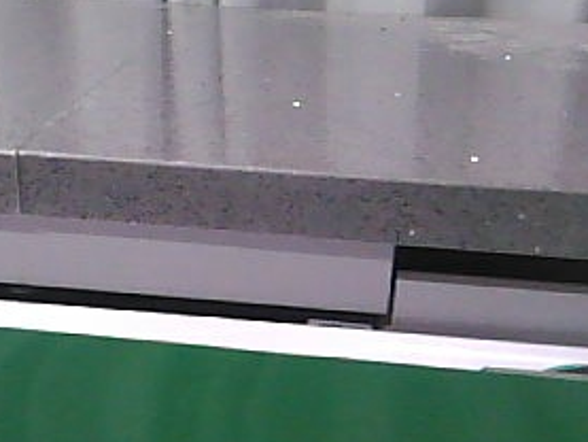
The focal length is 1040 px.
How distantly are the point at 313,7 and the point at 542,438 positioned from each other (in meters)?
0.932

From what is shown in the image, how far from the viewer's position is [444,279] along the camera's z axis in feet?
2.040

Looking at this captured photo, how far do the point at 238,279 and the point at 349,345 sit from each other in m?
0.078

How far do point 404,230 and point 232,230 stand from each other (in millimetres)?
98

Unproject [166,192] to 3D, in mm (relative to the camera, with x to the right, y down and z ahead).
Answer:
(-73, -17, 600)

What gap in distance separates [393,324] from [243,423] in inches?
10.59

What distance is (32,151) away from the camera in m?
0.601

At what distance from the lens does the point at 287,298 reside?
62.9cm

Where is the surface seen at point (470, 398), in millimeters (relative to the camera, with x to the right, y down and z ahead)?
(68, 69, 406)

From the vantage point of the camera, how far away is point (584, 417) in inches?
15.70

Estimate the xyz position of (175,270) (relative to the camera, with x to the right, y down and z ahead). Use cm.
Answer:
(-7.2, 3.0, 62.7)

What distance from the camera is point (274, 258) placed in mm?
619

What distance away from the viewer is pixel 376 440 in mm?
372

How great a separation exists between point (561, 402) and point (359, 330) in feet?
0.752

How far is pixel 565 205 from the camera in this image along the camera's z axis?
22.96 inches

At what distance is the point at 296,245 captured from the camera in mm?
615

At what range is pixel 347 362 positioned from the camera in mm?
427
